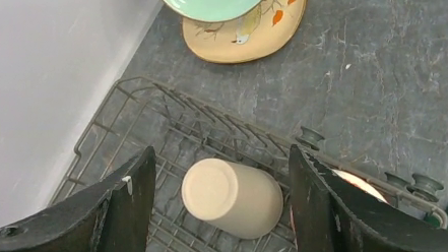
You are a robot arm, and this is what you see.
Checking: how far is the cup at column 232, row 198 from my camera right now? The camera is 0.377 m from the cup at column 232, row 198.
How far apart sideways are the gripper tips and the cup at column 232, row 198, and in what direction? Roughly 0.007 m to the right for the cup at column 232, row 198.
